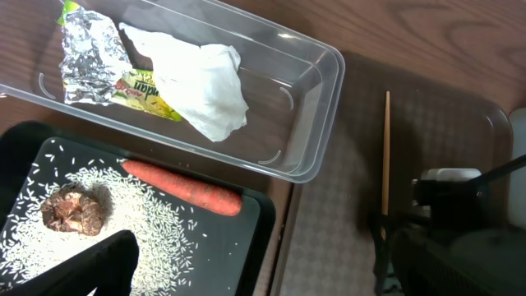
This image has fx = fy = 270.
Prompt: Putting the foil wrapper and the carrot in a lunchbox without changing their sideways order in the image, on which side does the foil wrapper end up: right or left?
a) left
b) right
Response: a

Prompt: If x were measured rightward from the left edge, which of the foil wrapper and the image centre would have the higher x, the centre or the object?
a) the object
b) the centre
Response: b

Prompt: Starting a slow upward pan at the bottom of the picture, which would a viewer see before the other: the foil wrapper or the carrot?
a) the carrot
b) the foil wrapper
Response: a

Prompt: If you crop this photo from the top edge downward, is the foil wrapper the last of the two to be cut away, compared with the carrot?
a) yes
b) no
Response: b

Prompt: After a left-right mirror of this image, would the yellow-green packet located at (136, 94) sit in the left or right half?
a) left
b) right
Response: b

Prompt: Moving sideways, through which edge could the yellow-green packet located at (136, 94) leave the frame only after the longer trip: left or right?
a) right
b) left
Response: a

